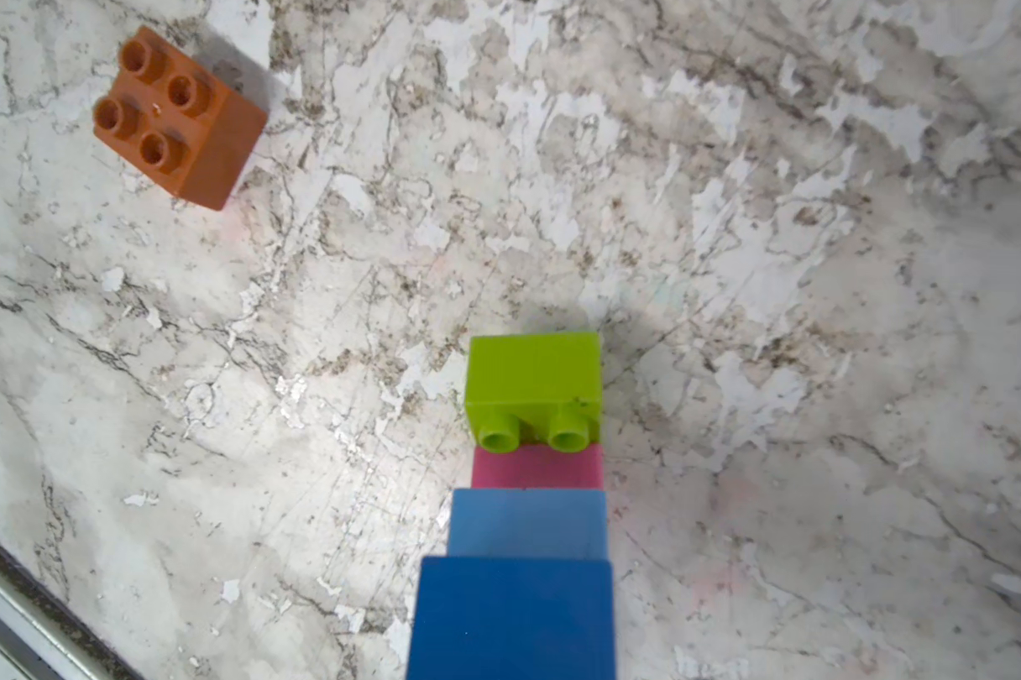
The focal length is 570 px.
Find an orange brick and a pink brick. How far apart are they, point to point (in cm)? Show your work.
Orange brick: at (174, 118), depth ~ 15.4 cm
Pink brick: at (526, 468), depth ~ 13.5 cm
Difference in the image plane ~ 12.9 cm
Depth difference = 15.4 - 13.5 = 1.9 cm
Straight-line distance = sqrt(difference in the image plane**2 + depth difference**2) = sqrt(12.9**2 + 1.9**2) = 13.0 cm
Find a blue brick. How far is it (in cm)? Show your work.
Pixel: (543, 520)
Edge pixels: (450, 521), (607, 525)
Span in pixels = sqrt((607 - 450)**2 + (525 - 521)**2) = 157 px
Physical span ~ 3.0 cm
Depth = focal length * physical span / span in pixels = 570 * 3.0 / 157 = 10.9 cm
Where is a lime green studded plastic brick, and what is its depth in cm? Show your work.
Pixel: (532, 398)
Edge pixels: (465, 393), (600, 391)
Span in pixels = sqrt((600 - 465)**2 + (393 - 391)**2) = 135 px
Physical span ~ 3.1 cm
Depth = focal length * physical span / span in pixels = 570 * 3.1 / 135 = 13.1 cm
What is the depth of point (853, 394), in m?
0.149
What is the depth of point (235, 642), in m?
0.188
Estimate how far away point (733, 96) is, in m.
0.148
